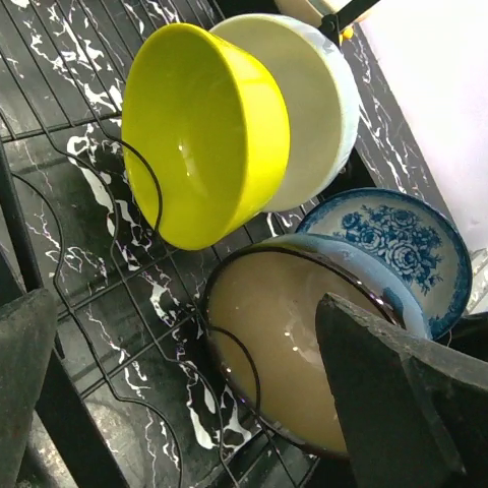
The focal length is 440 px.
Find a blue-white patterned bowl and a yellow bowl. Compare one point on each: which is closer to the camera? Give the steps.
Blue-white patterned bowl: at (380, 219), depth ≈ 32.8 cm
Yellow bowl: at (203, 119), depth ≈ 26.5 cm
Depths: 26.5 < 32.8
Closer: yellow bowl
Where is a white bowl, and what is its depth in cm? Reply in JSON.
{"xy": [305, 63], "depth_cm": 22.8}
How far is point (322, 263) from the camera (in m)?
0.19
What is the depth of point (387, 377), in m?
0.10
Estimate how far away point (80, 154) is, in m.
0.27
